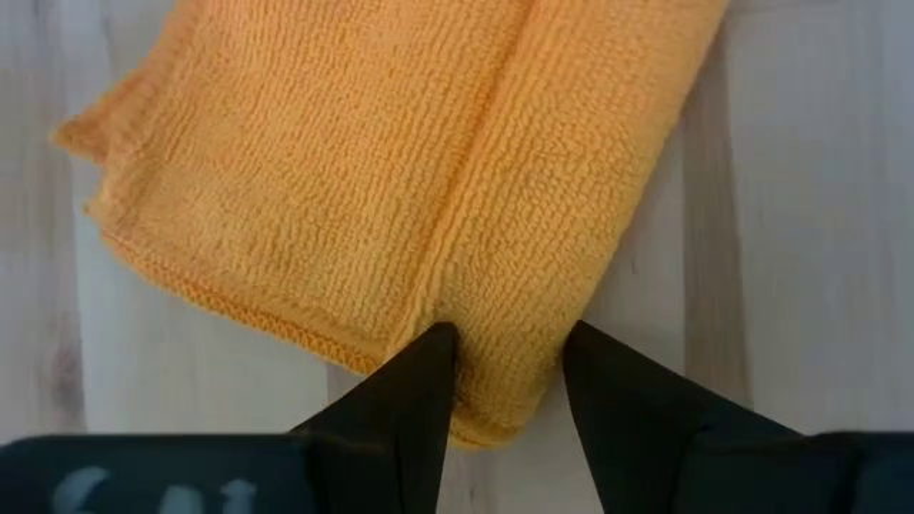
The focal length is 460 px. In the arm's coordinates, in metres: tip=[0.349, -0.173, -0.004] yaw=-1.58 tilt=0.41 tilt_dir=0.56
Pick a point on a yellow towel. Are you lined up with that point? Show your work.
Yellow towel: at (376, 157)
Where the gripper would land: (503, 342)
Error right in the image ≈ -0.030 m
Error up in the image ≈ 0.045 m
Image right, in the arm's axes = (cos(yaw), sin(yaw)) = (cos(-1.58), sin(-1.58)) = (-0.009, -1.000)
Image up, in the arm's axes = (-sin(yaw), cos(yaw)) = (1.000, -0.009)
Move = error right · image right + error up · image up = -0.030 · (-0.009, -1.000) + 0.045 · (1.000, -0.009) = (0.045, 0.030) m
New position = tip + move = (0.349, -0.173) + (0.045, 0.030) = (0.394, -0.143) m
Distance to move = √(0.045² + 0.030²) = 0.054 m
Lined up (within 0.02 m)? 0.054 ≥ 0.02, so no
